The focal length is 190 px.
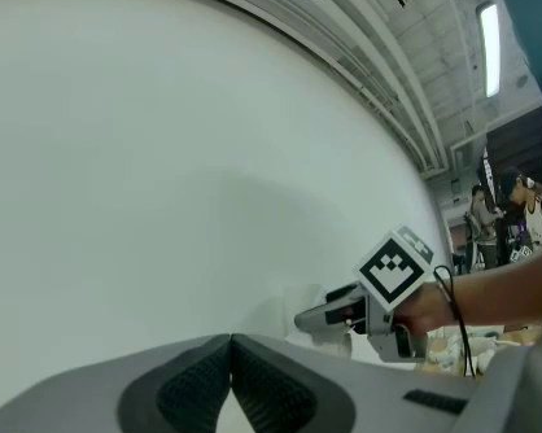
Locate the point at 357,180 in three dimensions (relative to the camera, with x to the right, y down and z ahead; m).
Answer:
(0.328, -0.138, 0.746)

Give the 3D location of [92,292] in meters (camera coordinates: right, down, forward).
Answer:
(-0.203, 0.085, 0.156)

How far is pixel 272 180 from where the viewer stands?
16.72 inches

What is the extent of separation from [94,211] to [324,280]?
444 millimetres

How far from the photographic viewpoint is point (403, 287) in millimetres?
187

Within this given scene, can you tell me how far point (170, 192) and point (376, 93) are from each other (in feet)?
6.517

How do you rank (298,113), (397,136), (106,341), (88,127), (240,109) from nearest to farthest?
(106,341)
(88,127)
(240,109)
(298,113)
(397,136)

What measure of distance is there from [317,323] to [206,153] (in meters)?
0.329

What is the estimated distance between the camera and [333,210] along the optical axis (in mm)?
546

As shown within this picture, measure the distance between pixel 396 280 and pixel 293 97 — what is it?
68.8cm

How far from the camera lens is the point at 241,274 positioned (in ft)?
0.974

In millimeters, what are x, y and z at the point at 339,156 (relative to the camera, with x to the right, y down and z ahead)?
(250, -220, 716)

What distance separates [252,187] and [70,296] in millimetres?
337

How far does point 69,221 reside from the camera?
162mm

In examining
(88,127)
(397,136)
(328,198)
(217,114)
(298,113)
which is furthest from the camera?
(397,136)

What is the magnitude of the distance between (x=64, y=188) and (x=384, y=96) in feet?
7.089

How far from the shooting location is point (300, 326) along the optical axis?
25.9 cm

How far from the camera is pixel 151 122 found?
0.286 m

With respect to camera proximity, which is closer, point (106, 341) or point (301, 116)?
point (106, 341)

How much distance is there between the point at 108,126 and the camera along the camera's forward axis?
23.3cm

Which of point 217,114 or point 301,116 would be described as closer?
point 217,114

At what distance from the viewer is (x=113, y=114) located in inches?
9.61

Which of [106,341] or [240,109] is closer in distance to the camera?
[106,341]
